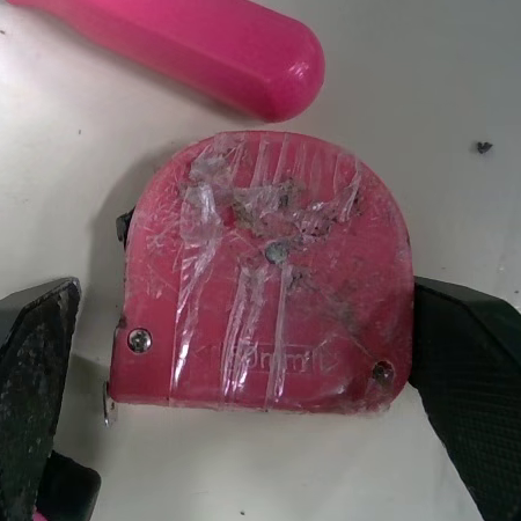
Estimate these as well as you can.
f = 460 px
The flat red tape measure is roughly 55 millimetres across.
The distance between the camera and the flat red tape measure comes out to 85 millimetres.
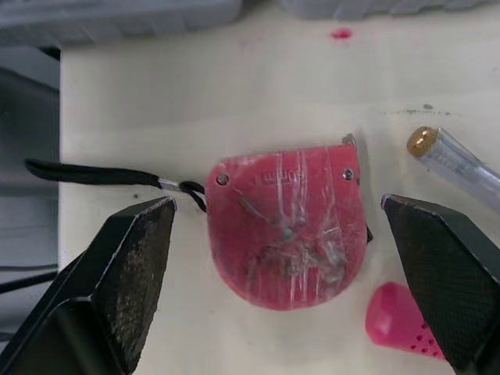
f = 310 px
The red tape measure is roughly 54 millimetres across.
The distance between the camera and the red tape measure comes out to 104 millimetres.
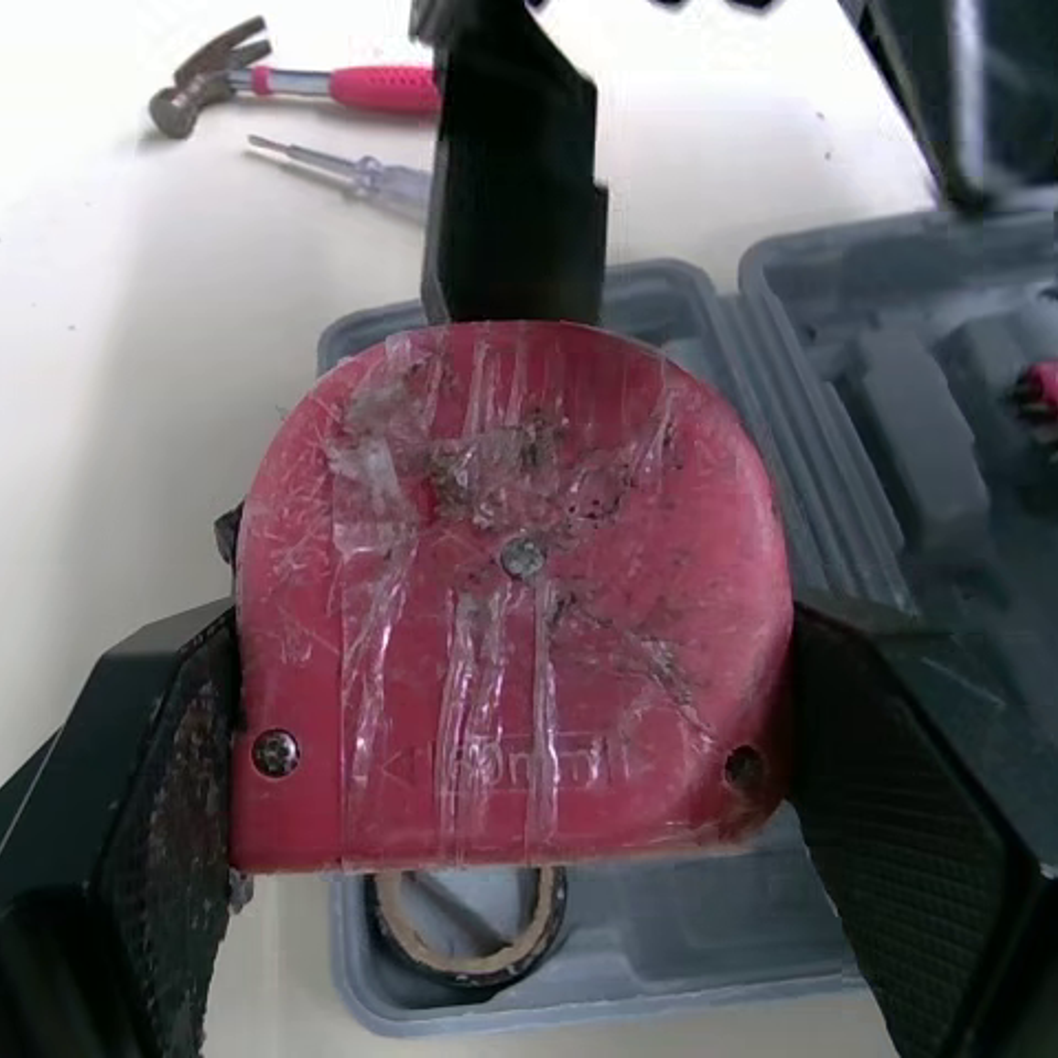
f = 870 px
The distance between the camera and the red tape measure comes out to 88 millimetres.
